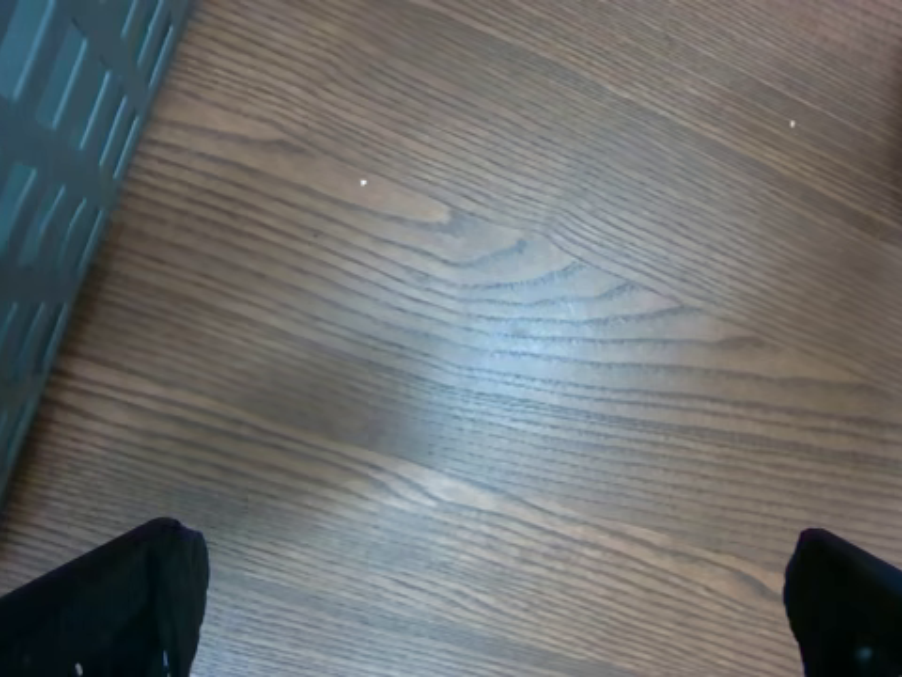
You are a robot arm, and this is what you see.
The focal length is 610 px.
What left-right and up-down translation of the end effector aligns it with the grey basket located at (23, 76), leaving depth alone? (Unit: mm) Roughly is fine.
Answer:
104 mm left / 66 mm up.
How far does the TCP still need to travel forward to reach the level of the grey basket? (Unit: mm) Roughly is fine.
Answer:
77 mm.
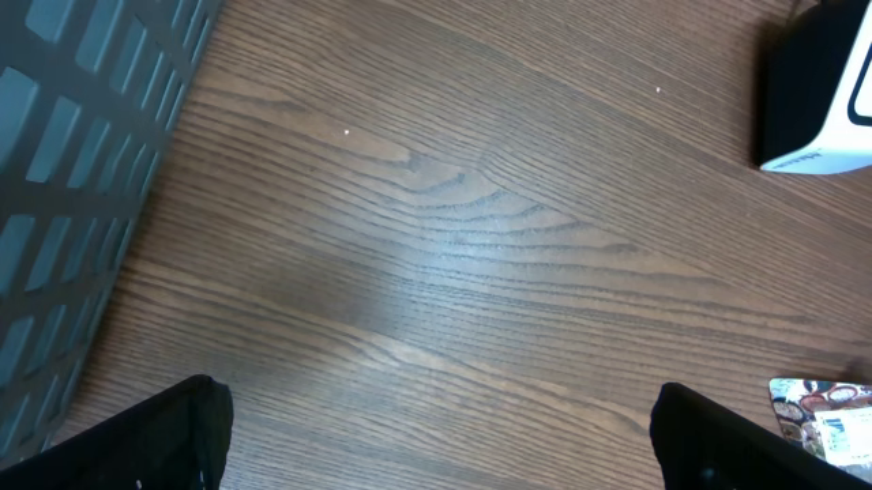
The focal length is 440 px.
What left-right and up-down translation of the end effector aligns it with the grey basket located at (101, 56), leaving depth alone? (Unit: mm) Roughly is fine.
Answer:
104 mm left / 65 mm up.
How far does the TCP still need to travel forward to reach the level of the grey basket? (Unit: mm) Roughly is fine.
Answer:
78 mm.
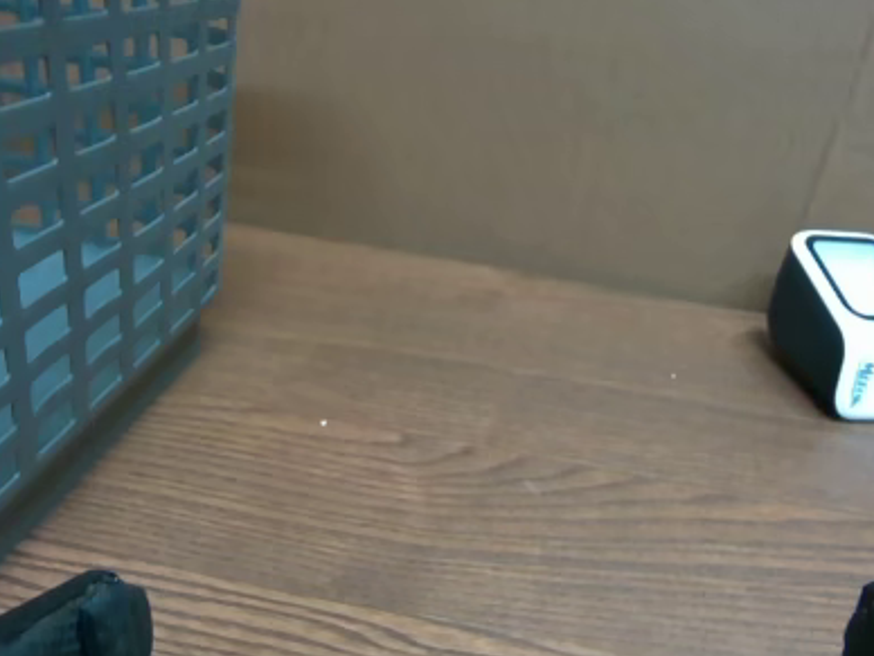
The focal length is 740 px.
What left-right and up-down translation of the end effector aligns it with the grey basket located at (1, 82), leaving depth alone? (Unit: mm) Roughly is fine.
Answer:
154 mm left / 49 mm up.
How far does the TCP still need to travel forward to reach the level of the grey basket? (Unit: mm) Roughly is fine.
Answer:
172 mm.
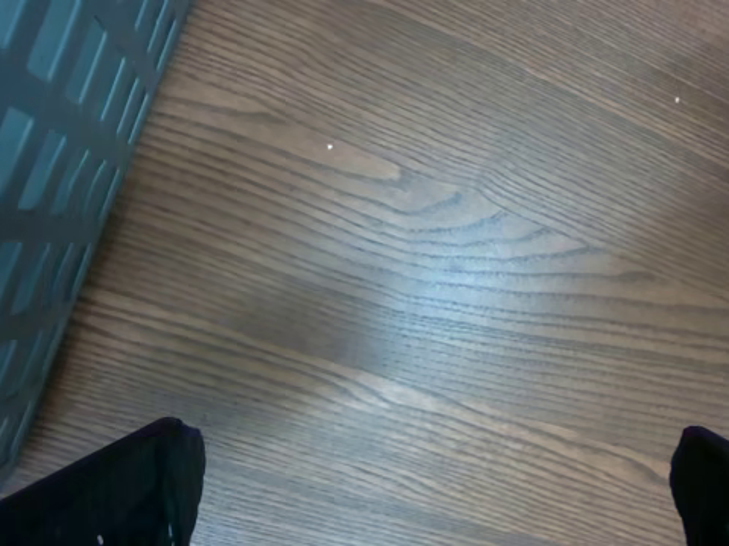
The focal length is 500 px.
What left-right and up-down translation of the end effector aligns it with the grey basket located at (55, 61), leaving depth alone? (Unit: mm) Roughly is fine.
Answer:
104 mm left / 66 mm up.
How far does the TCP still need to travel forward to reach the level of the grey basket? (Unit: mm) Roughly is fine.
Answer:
77 mm.
